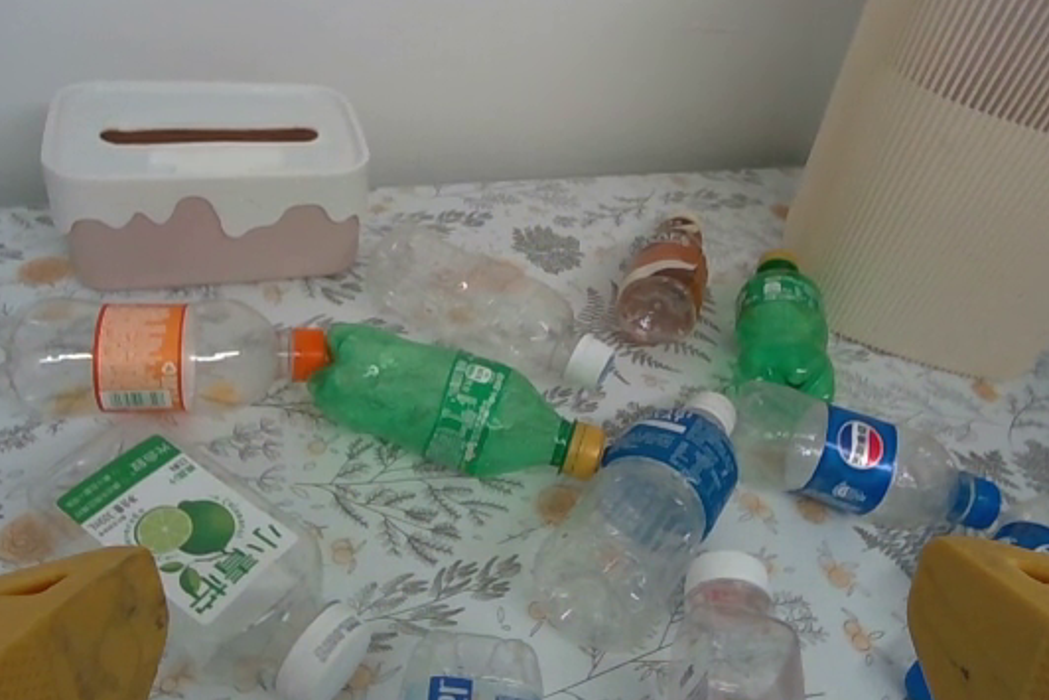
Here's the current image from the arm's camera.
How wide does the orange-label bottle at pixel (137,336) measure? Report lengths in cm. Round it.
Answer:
4 cm
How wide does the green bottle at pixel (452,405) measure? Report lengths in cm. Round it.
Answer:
6 cm
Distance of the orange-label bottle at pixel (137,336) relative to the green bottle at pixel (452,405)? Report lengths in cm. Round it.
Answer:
16 cm
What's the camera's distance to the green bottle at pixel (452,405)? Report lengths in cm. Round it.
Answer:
40 cm
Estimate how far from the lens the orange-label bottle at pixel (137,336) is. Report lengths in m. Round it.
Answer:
0.39 m
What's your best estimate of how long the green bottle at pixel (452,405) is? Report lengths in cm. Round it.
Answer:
15 cm
